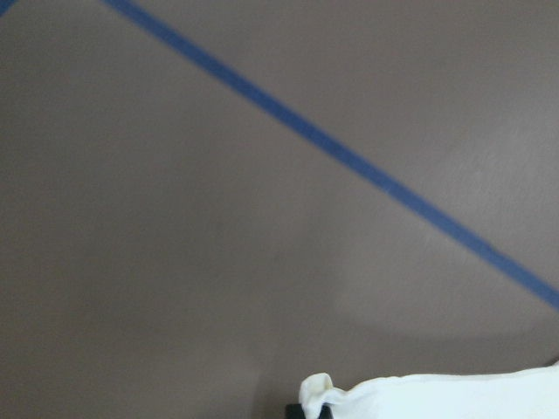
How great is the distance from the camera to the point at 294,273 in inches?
8.39

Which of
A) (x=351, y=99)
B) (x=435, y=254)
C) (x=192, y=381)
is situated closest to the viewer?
(x=192, y=381)

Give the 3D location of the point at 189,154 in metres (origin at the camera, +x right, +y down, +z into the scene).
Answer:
(-0.050, -0.032, 0.223)

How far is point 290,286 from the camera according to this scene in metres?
0.211

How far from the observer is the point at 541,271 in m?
0.235

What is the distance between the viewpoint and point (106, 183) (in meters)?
0.211

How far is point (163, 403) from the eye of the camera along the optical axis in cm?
18.5

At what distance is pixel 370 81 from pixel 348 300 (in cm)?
13.8

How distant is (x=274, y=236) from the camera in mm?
217

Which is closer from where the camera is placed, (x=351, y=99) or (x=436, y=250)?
(x=436, y=250)

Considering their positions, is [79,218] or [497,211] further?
[497,211]

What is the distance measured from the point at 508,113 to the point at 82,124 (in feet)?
0.861

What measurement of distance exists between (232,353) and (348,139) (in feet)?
0.448

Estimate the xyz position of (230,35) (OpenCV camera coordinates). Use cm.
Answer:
(-3.1, -10.8, 24.9)

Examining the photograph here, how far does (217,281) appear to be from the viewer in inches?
8.09

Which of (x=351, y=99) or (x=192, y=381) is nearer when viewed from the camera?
(x=192, y=381)

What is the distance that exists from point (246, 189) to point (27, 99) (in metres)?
0.127

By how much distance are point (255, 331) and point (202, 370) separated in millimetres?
31

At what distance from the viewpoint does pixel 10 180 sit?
0.665 ft

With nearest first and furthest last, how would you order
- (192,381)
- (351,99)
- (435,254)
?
(192,381), (435,254), (351,99)

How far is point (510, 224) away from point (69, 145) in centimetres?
25.3

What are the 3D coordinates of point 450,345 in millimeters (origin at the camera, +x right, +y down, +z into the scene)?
(89, 70, 213)

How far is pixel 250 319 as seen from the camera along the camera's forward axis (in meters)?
0.203
